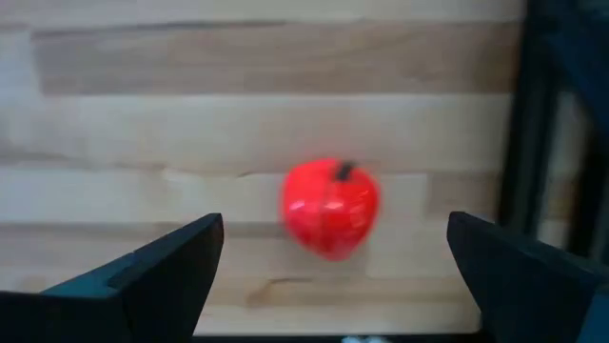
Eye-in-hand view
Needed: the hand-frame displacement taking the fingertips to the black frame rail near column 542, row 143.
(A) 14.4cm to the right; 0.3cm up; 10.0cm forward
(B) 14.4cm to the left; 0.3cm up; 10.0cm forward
A
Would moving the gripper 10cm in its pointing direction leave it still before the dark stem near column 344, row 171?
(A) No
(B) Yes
A
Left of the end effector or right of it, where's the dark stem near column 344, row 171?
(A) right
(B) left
A
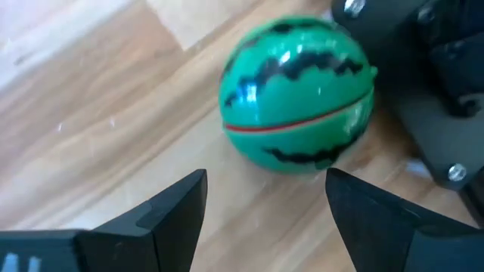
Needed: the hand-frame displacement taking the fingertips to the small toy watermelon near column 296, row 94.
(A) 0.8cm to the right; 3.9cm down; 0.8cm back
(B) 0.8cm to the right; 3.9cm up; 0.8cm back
B
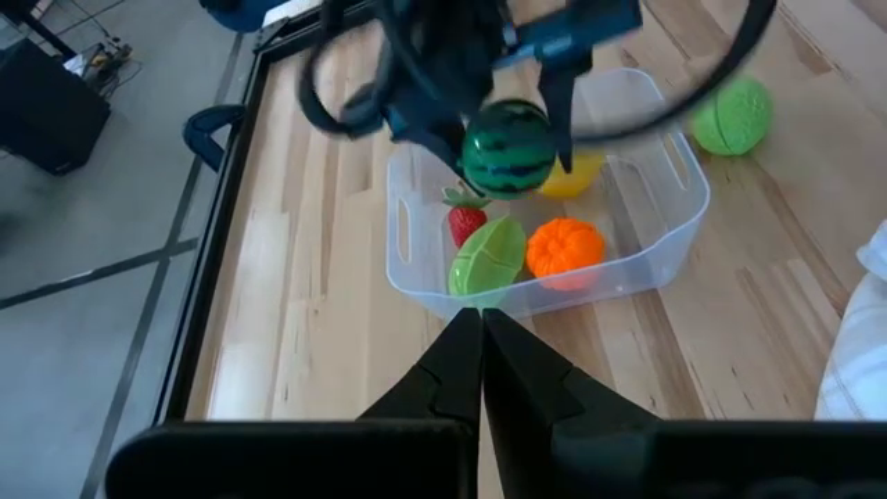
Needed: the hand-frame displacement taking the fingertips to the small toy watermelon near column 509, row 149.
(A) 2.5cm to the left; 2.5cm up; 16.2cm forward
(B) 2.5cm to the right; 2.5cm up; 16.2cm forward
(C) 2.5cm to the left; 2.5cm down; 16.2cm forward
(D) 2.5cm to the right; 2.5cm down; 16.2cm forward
B
